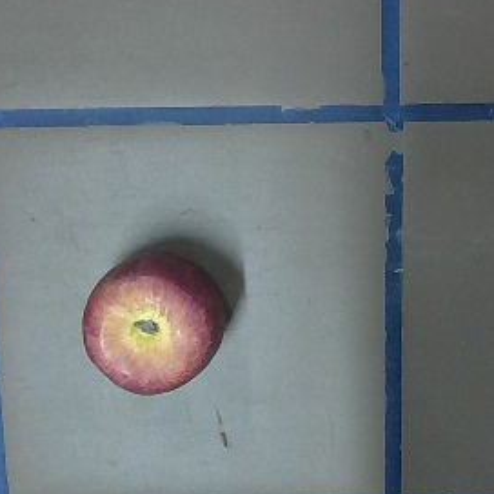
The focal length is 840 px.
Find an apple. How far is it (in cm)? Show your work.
Position in the image: (155, 320)
Endpoints: (103, 372), (204, 270)
Size in pixels = √((204 - 103)² + (372 - 270)²) = 144 px
Physical size ≈ 7.5 cm
Depth = focal length × physical size / size in pixels = 840 × 7.5 / 144 = 43.8 cm
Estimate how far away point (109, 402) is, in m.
0.508
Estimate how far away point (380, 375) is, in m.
0.504
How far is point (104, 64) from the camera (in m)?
0.473
